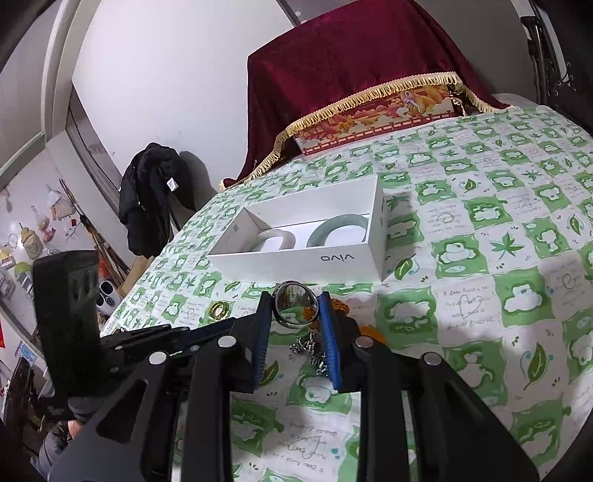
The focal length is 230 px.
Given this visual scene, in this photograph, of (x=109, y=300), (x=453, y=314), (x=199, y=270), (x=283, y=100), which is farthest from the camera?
(x=109, y=300)

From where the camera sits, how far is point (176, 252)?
44.8 cm

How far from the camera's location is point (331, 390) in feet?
0.398

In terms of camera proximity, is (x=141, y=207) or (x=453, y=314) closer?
(x=453, y=314)

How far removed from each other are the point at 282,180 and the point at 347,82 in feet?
0.863

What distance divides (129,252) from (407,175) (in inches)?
112.36

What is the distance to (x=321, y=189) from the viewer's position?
0.242 metres

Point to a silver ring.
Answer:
(295,305)

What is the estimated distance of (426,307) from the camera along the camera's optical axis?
5.23 inches

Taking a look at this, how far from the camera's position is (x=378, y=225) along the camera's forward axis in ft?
0.592

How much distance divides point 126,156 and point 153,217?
2.343 feet

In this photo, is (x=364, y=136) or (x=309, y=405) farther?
(x=364, y=136)

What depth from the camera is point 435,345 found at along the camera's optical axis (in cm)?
11.1

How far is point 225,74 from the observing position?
2.207 feet

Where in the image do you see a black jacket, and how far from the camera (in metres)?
[148, 200], 0.908 metres

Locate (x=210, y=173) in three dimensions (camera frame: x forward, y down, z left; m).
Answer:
(1.050, -0.345, 0.417)

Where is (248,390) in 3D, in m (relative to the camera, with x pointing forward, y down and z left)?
(0.065, 0.050, 0.016)

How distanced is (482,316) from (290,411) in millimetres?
139

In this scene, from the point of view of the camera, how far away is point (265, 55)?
1.304 ft
